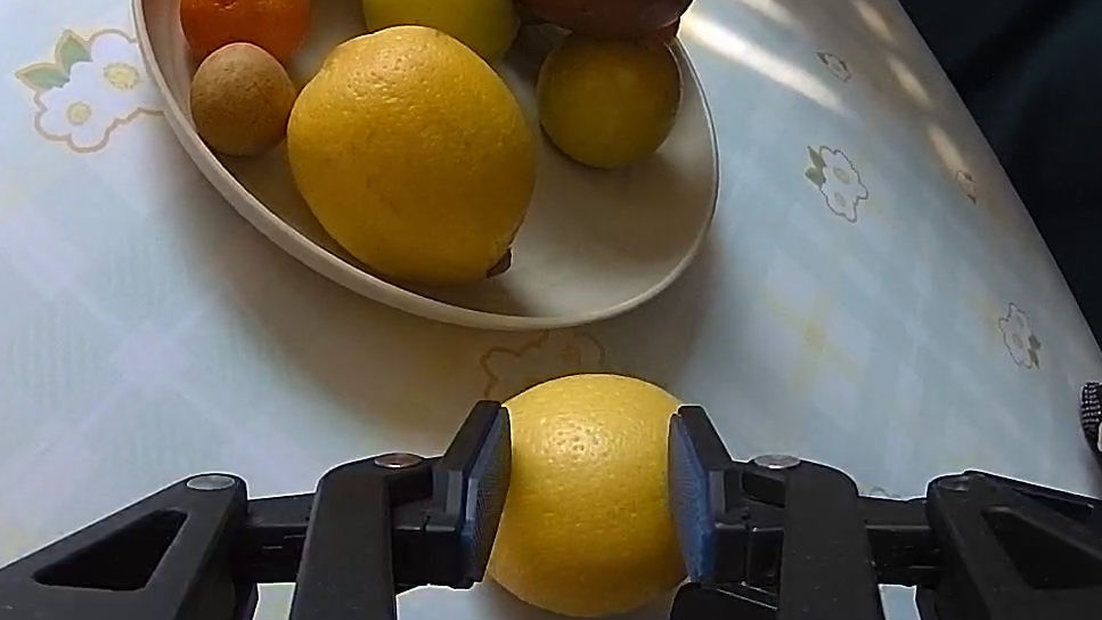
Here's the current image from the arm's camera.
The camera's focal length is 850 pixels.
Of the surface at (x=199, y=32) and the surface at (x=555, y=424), the surface at (x=555, y=424) is higher.
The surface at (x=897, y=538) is 12.0 centimeters above the table.
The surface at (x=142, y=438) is 0.0 centimeters above the table.
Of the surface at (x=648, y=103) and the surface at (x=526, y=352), the surface at (x=648, y=103) is higher.
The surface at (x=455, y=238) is 3.5 centimeters above the table.
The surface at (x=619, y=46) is 4.5 centimeters above the table.
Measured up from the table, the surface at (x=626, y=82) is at 3.9 centimeters.
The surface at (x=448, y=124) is 5.3 centimeters above the table.
